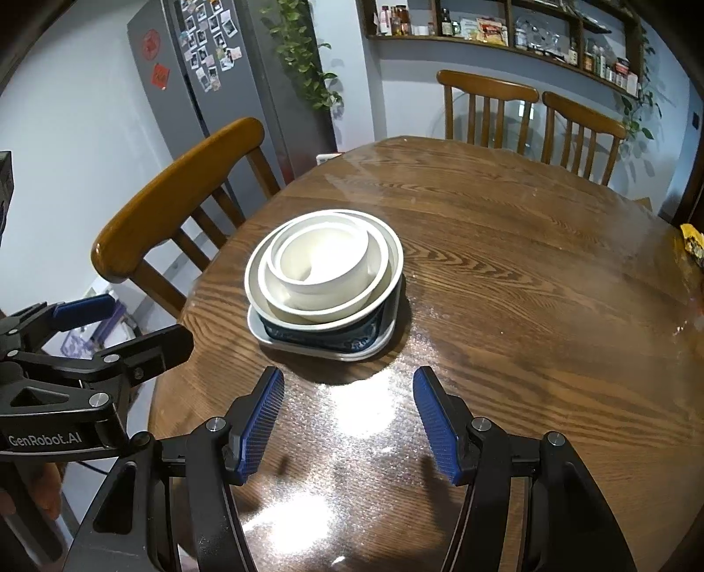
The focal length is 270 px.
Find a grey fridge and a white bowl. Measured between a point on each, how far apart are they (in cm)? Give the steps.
Grey fridge: at (196, 90), depth: about 80.5 cm
White bowl: at (272, 314), depth: about 21.6 cm
Difference in the image plane: about 115.8 cm
Depth difference = 80.5 - 21.6 = 58.9 cm
Distance = sqrt(difference in the image plane^2 + depth difference^2) = sqrt(115.8^2 + 58.9^2) = 129.9 cm
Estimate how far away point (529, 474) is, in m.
0.062
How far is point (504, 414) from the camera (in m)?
0.191
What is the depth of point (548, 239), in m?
0.304
